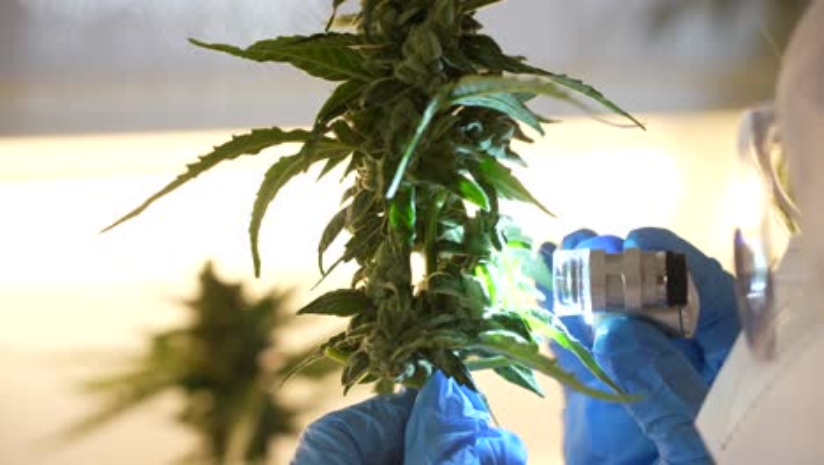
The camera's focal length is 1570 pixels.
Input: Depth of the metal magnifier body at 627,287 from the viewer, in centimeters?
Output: 58.3 cm
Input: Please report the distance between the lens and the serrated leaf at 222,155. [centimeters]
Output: 52.8 cm
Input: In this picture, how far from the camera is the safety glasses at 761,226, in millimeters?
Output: 557 mm
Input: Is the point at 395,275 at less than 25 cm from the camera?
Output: No
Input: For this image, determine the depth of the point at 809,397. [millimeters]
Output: 500 mm
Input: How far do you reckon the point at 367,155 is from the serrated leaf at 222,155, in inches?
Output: 2.0 in
